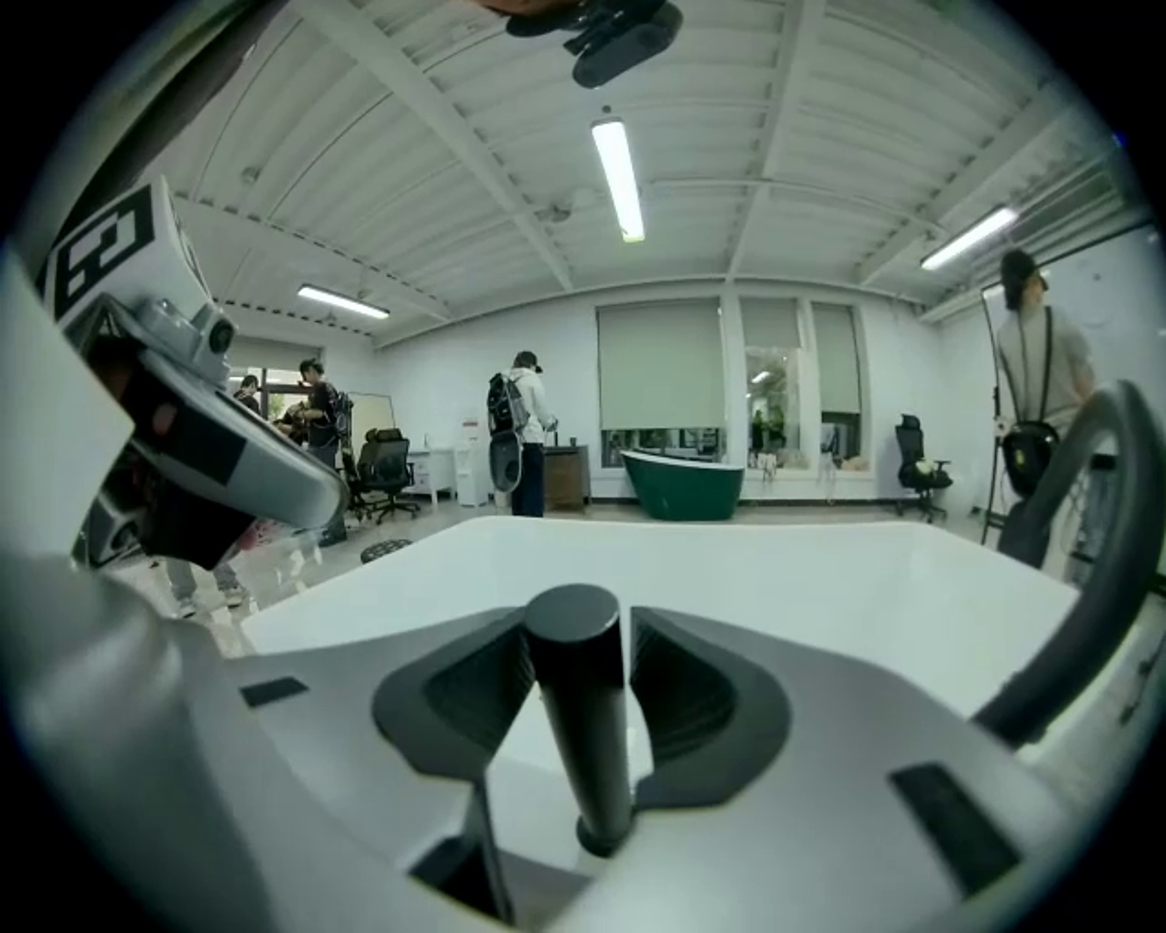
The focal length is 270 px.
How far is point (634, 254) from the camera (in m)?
2.579
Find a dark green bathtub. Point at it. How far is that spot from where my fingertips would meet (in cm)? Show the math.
Where the fingertips would meet: at (568, 602), depth ≈ 10.7 cm
Dark green bathtub: at (675, 487), depth ≈ 251.7 cm
Ahead = object depth − fingertip depth = 251.7 − 10.7 = 241.0 cm
Right of the fingertips ≈ 84.9 cm
Down from the fingertips ≈ 8.5 cm
Distance = √(ahead² + right² + down²) = √(241.0² + 84.9² + 8.5²) = 255.7 cm
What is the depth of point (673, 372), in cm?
316.6
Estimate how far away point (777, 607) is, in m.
0.639
